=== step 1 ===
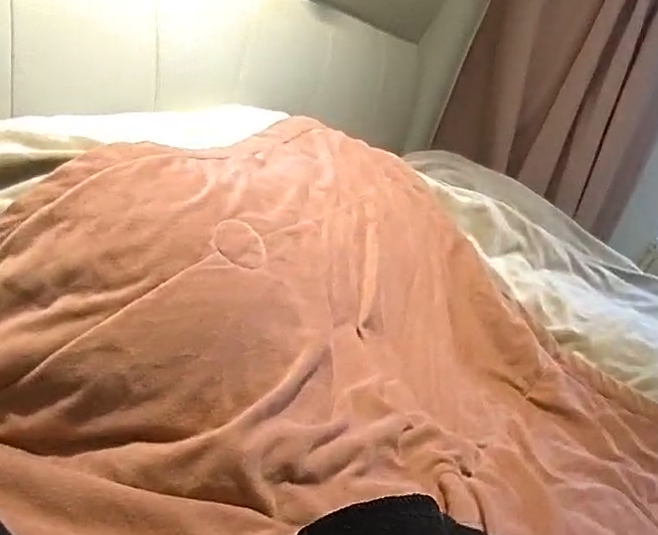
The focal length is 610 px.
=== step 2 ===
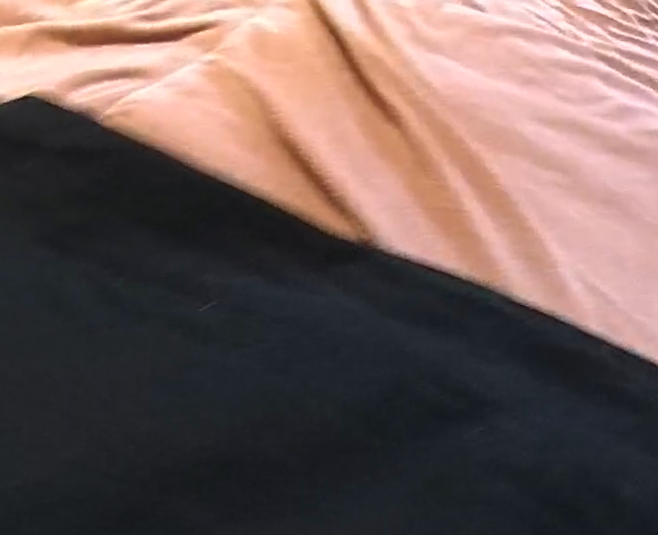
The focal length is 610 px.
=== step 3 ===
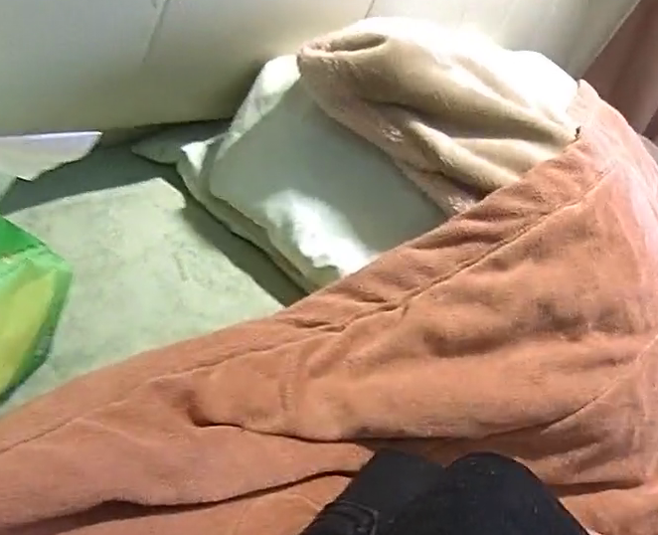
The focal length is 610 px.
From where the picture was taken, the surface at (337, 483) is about 0.27 m away.
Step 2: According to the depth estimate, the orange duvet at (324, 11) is 0.39 m from the camera.
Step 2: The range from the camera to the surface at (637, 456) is 0.19 m.
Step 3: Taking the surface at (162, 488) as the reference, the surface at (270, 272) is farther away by 0.18 m.
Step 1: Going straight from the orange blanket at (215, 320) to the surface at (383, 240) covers 0.31 m.
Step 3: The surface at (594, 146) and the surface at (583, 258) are 0.09 m apart.
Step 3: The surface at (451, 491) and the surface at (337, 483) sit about 0.08 m from each other.
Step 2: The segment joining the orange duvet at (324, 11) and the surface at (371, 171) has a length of 0.16 m.
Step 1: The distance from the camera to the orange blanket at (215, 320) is 0.45 m.
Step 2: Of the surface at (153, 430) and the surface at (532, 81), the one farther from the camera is the surface at (532, 81).
